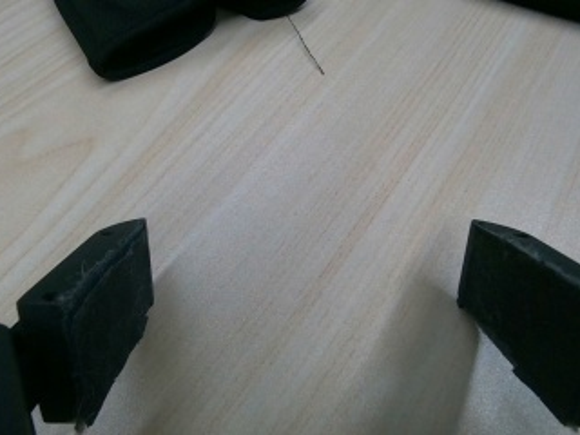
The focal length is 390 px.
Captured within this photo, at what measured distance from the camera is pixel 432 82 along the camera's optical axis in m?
0.143

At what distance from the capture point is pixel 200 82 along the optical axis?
0.453ft

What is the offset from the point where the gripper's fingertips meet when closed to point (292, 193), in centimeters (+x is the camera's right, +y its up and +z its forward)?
(-0.4, 1.5, 0.5)

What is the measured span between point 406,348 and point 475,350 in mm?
17

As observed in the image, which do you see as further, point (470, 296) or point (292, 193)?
point (292, 193)

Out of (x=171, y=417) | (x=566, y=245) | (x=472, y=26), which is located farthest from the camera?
(x=472, y=26)

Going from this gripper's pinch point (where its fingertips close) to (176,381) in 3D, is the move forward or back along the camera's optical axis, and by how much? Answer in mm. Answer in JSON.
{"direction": "back", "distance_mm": 21}

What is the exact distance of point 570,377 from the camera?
6.6cm

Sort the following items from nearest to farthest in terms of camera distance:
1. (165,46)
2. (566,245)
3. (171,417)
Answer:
(171,417) < (566,245) < (165,46)

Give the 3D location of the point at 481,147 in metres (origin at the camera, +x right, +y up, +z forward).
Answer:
(0.062, 0.023, 0.130)

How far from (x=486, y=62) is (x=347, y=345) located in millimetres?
118

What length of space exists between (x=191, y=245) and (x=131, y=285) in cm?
3.3

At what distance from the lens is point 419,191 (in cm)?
12.1

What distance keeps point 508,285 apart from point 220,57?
0.120 metres

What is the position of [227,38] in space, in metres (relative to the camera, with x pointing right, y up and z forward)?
(-0.024, 0.068, 0.149)

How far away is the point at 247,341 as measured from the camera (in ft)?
0.322

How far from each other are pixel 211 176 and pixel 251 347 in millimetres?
52

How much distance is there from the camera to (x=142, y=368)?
9.4 cm

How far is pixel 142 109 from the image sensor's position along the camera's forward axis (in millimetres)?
131

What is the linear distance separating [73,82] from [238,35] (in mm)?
63

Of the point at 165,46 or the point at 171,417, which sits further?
the point at 165,46

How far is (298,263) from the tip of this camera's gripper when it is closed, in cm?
0.8

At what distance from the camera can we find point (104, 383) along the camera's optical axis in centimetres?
6.7

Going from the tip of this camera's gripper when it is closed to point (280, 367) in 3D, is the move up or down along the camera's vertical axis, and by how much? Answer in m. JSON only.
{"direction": "down", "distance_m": 0.029}

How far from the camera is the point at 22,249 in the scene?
106 millimetres

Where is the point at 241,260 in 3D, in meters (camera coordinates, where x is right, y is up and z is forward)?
(-0.013, -0.012, 0.108)

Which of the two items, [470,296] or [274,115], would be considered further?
[274,115]
